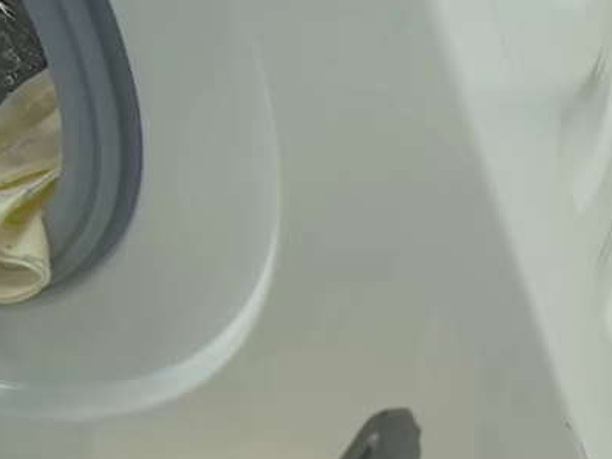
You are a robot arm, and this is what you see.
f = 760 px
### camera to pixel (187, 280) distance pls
roughly 40.7 centimeters

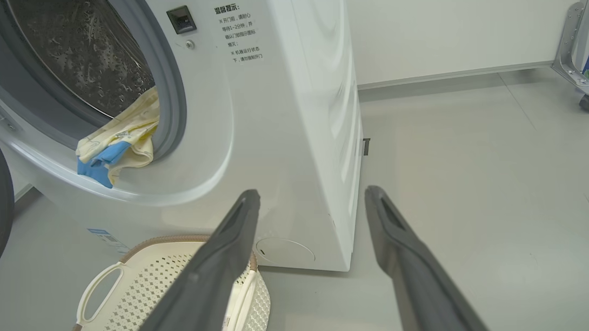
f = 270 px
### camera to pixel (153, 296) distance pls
roughly 55.2 centimeters

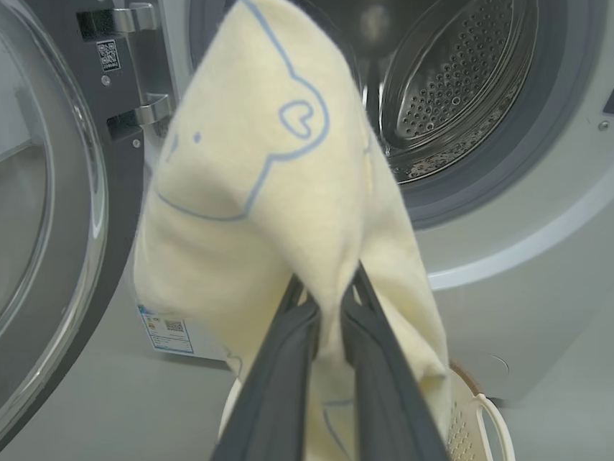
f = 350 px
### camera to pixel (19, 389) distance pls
roughly 19.8 centimeters

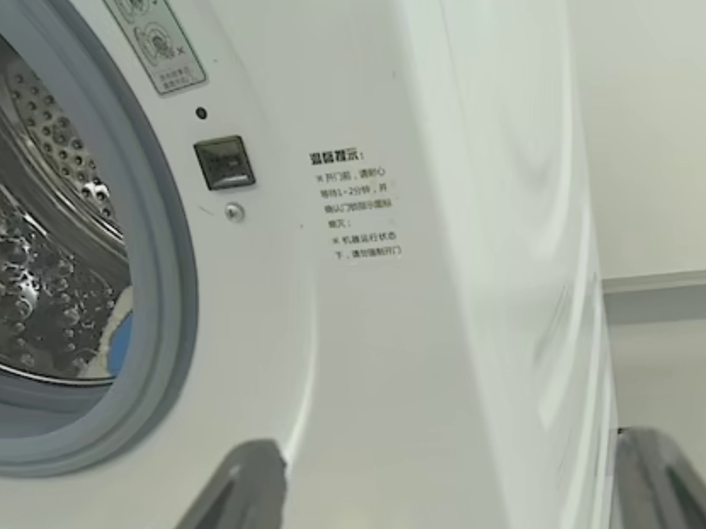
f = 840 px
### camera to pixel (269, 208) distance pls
roughly 37.0 centimeters

